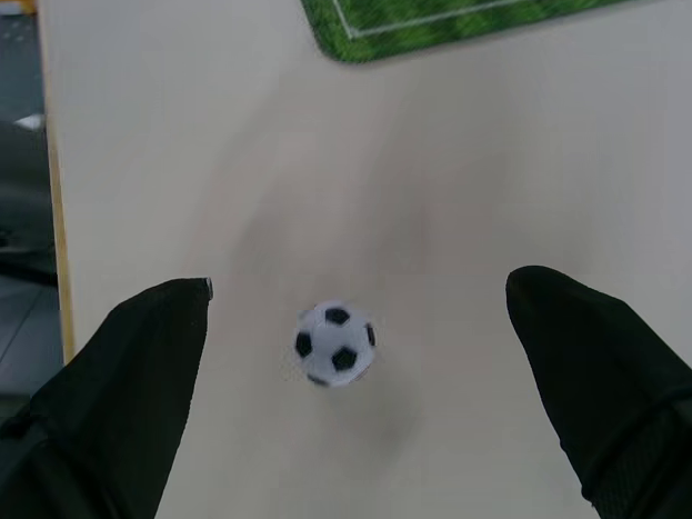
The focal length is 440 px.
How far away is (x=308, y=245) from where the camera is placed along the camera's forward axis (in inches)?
5.82

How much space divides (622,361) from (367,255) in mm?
90

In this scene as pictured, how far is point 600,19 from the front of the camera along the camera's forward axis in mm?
188

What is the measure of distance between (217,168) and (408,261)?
7.6 centimetres

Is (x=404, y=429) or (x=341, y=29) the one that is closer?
(x=404, y=429)

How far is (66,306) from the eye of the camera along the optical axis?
0.134 m

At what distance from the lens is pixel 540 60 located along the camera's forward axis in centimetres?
18.0

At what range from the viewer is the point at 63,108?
16.4cm

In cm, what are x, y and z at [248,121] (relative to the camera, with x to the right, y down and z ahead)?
(-3.7, -5.3, 16.7)

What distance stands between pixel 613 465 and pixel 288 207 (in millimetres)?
118

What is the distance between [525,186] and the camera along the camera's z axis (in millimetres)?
157

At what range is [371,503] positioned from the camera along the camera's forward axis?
113 millimetres

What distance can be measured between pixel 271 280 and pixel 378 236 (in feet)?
0.128

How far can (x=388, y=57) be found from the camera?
0.180 meters

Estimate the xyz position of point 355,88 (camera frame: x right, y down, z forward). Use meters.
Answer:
(0.004, -0.069, 0.174)

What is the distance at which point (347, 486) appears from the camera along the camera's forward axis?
11.4 cm

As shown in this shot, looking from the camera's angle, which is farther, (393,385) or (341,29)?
(341,29)

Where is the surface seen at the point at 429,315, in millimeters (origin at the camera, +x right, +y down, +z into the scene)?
(25, 17, 133)

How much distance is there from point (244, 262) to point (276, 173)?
3.6cm

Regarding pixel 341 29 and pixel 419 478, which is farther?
pixel 341 29

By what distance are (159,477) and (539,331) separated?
76 millimetres
